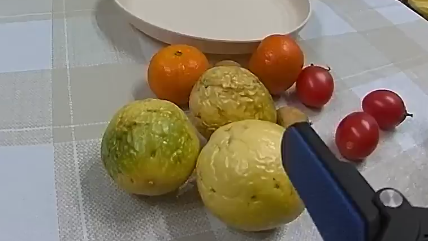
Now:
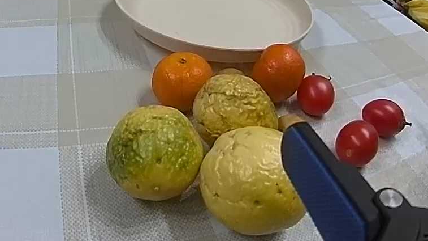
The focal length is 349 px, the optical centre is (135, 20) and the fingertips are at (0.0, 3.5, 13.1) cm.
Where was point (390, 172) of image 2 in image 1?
[391, 163]
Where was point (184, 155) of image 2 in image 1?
[179, 149]
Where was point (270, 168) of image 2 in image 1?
[267, 162]
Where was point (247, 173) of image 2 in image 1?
[243, 167]
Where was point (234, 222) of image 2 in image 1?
[231, 218]
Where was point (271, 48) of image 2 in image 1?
[268, 39]
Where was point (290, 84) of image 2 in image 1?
[288, 76]
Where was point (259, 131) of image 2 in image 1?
[257, 124]
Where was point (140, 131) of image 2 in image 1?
[134, 124]
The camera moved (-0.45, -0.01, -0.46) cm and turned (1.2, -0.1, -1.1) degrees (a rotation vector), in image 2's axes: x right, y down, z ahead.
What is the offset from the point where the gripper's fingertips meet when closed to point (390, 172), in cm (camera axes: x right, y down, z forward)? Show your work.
Match in image 1: (391, 163)
Lens distortion: too large to triangulate
Depth ≈ 19.5 cm
Right of the camera ≈ 19.6 cm
Down from the camera ≈ 11.6 cm
From the fingertips = (right, down, depth) − fingertips = (19.6, 11.6, 19.5) − (0.0, 3.5, 13.1) = (19.6, 8.1, 6.4) cm
If I closed now, would that point be between the fingertips? no
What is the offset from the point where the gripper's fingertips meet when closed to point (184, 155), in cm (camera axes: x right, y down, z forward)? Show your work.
Match in image 1: (179, 149)
Lens distortion: too large to triangulate
Depth ≈ 18.6 cm
Right of the camera ≈ 2.7 cm
Down from the camera ≈ 7.6 cm
From the fingertips = (right, down, depth) − fingertips = (2.7, 7.6, 18.6) − (0.0, 3.5, 13.1) = (2.7, 4.1, 5.5) cm
If I closed now, would that point be between the fingertips? no
